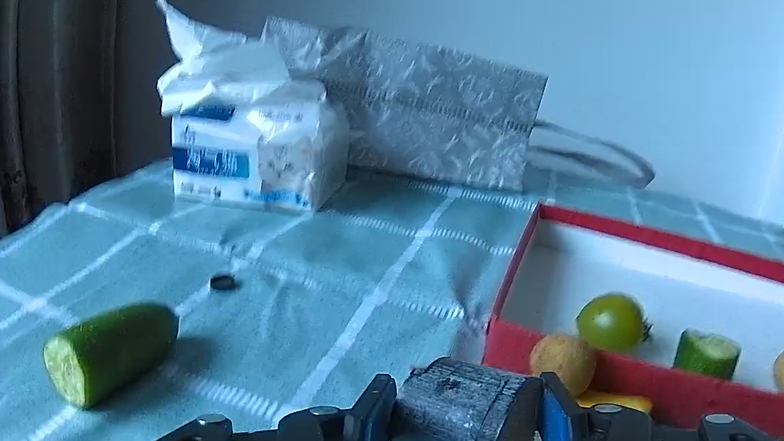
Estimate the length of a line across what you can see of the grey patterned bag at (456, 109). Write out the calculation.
Physical size ≈ 12.1 cm
Edge pixels: (441, 180), (469, 54)
Size in the image = sqrt((469 - 441)^2 + (180 - 54)^2) = 129 px
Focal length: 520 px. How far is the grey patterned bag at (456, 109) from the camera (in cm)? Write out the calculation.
Depth = focal length * physical size / size in the image = 520 * 12.1 / 129 = 48.8 cm
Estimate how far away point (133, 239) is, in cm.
29.7
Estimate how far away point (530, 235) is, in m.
0.355
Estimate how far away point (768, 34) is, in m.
0.629
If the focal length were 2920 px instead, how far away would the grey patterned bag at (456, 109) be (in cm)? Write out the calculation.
Depth = focal length * physical size / size in the image = 2920 * 12.1 / 129 = 273.9 cm
